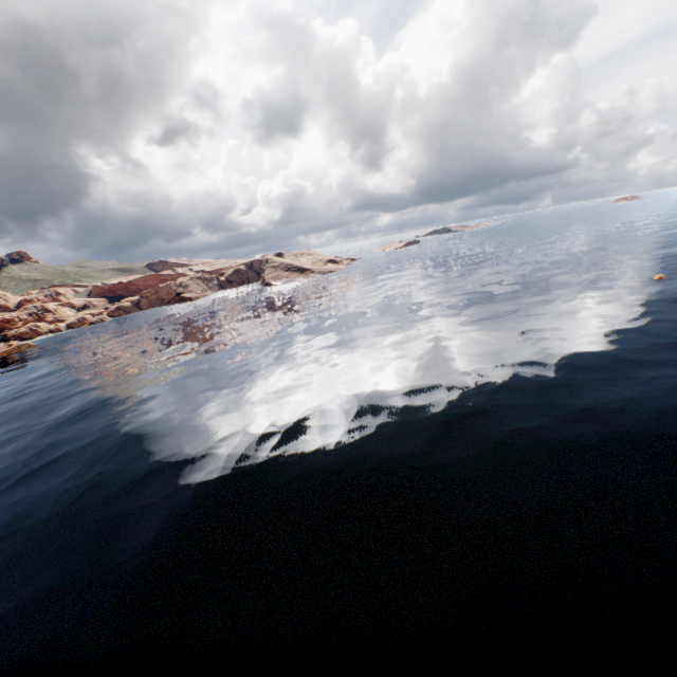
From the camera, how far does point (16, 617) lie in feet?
46.7

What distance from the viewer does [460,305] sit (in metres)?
49.3

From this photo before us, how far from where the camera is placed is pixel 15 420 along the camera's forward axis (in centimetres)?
3703

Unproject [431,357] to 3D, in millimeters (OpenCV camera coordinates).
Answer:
(8981, 1796, 32844)

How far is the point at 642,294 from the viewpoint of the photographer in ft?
128

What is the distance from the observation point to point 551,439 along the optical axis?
61.1 feet

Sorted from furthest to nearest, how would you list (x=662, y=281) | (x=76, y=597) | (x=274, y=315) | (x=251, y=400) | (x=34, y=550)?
(x=274, y=315) → (x=662, y=281) → (x=251, y=400) → (x=34, y=550) → (x=76, y=597)

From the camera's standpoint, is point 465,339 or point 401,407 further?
point 465,339

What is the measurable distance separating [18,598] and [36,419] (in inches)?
1095

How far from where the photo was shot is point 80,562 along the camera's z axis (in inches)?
648

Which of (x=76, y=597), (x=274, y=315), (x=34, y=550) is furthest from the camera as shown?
(x=274, y=315)

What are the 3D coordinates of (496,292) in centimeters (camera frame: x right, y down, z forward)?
(2457, -715, 5259)

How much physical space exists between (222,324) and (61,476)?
46.4m

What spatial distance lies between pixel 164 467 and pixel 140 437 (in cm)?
662

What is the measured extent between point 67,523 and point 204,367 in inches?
969

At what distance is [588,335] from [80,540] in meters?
40.2

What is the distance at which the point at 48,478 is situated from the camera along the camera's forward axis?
79.8 feet

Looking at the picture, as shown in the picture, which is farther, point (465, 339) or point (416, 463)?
point (465, 339)

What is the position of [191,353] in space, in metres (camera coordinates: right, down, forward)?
(-21.91, 2.29, 50.62)

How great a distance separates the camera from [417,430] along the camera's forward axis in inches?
859

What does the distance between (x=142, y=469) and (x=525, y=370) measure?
29169 mm

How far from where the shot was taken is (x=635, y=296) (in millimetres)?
38812
